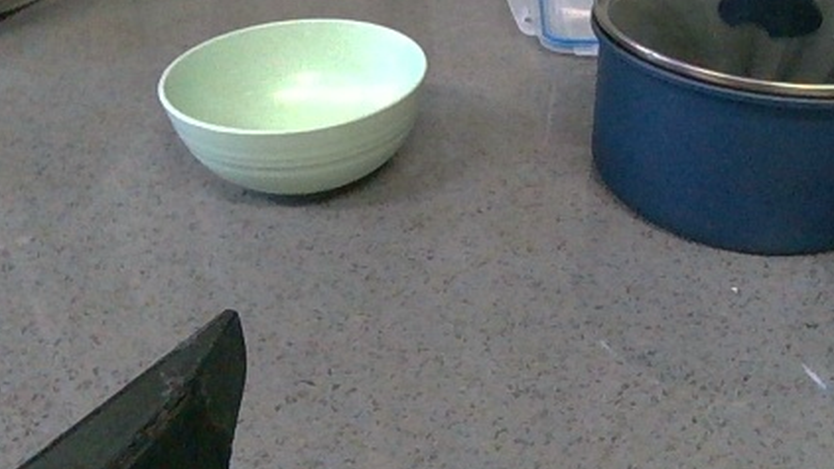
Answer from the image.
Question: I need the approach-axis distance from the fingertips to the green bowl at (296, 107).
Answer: ~334 mm

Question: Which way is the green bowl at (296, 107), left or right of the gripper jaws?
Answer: left

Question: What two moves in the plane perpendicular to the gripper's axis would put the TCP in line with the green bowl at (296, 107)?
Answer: left 120 mm / down 134 mm

